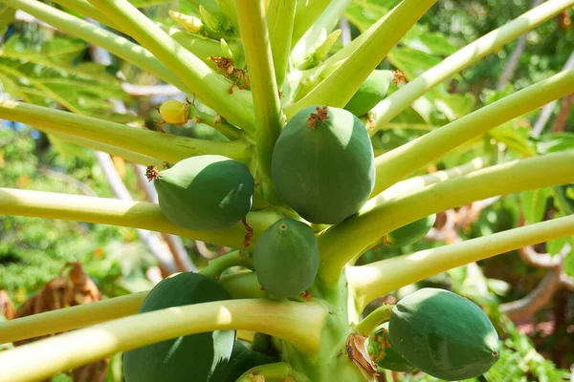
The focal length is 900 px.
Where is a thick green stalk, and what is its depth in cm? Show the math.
Pixel: (373, 319)
Endpoints: (359, 333), (389, 304)
Apparent span = √((389 - 359)² + (333 - 304)²) = 42 px
Real span ≈ 5.2 cm
Depth = focal length · real span / apparent span = 900 · 5.2 / 42 = 111.4 cm
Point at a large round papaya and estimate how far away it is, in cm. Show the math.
Pixel: (323, 164)
Endpoints: (320, 107), (328, 223)
Apparent span = √((328 - 320)² + (223 - 107)²) = 116 px
Real span ≈ 13.1 cm
Depth = focal length · real span / apparent span = 900 · 13.1 / 116 = 101.6 cm
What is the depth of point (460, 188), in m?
1.016
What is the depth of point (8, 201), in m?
0.991
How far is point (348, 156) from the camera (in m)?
0.992
